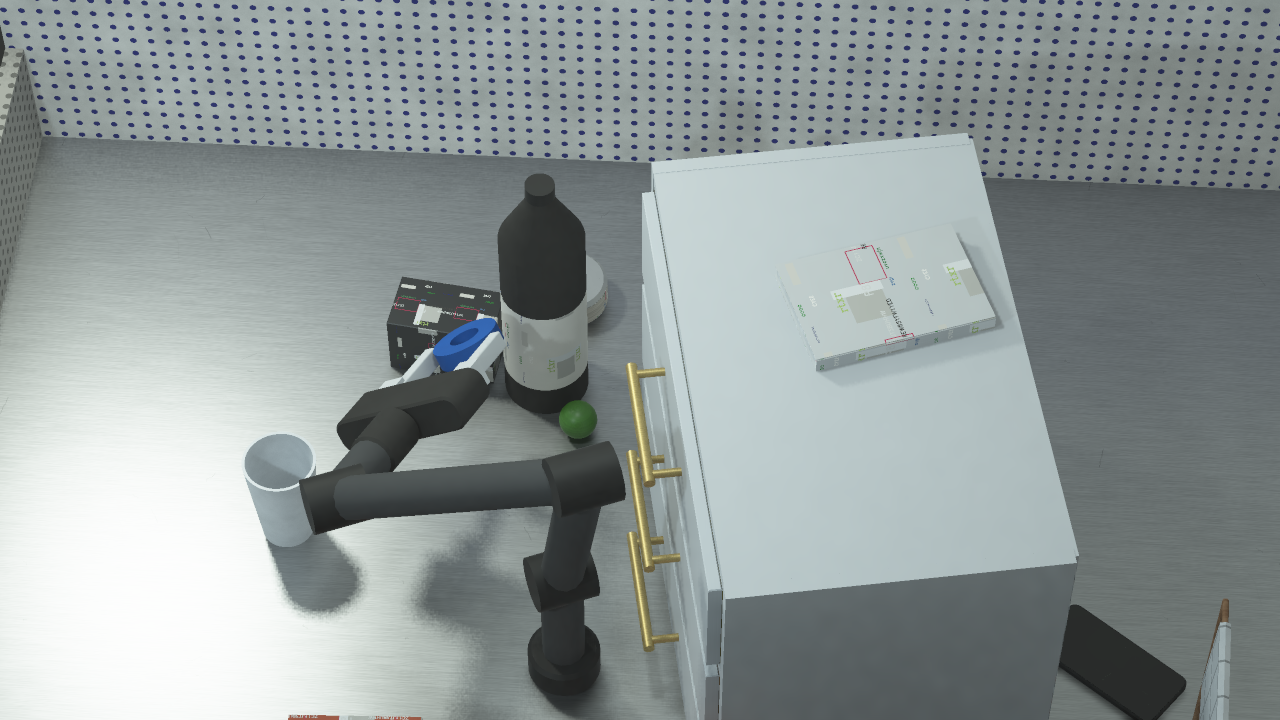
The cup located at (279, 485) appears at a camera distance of 10.6 feet.
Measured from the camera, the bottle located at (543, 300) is 10.5 feet away.
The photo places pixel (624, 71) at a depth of 11.3 feet.
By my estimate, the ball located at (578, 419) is 10.8 feet from the camera.
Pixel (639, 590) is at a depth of 10.2 feet.
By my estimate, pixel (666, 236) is 9.7 feet from the camera.
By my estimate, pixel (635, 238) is 11.5 feet from the camera.
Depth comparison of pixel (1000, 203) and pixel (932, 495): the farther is pixel (1000, 203).
